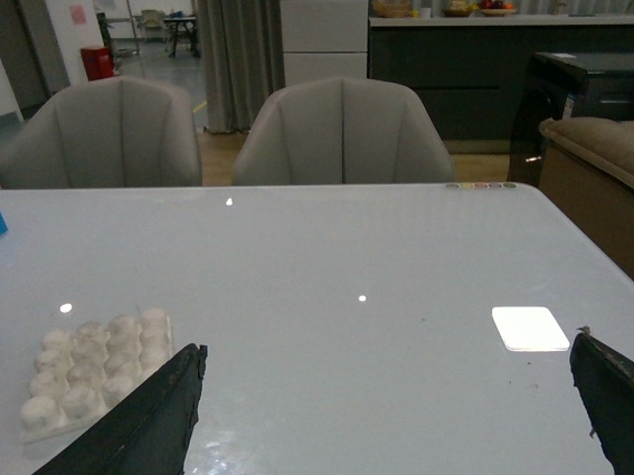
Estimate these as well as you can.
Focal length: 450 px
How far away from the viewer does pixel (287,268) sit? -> 63cm, roughly.
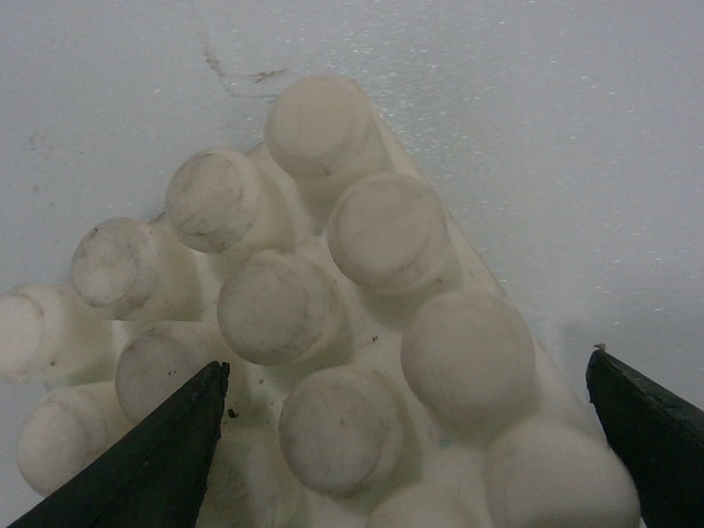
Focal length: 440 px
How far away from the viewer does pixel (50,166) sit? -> 15cm, roughly.
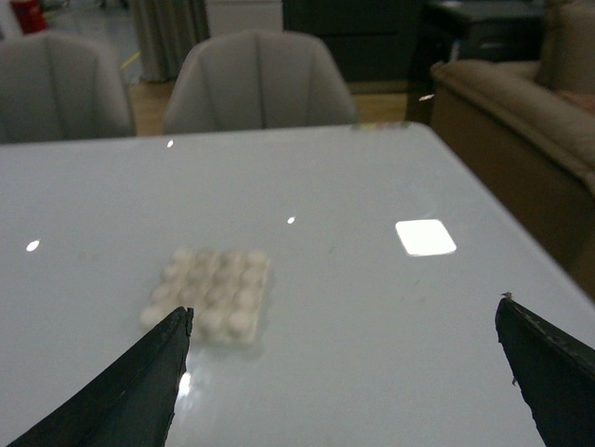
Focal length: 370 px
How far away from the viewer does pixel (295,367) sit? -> 37cm, roughly.
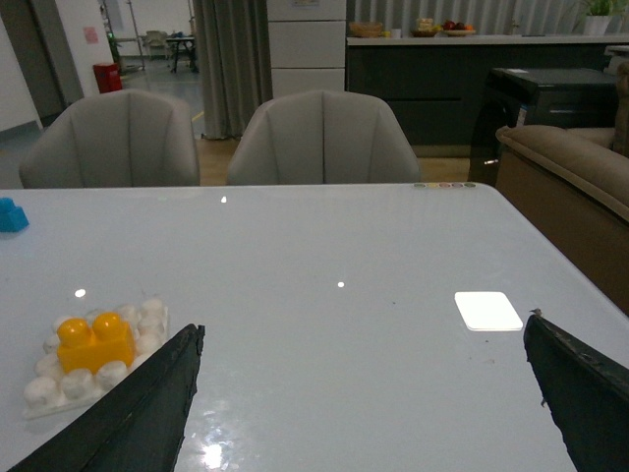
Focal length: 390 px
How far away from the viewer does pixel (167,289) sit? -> 55cm, roughly.
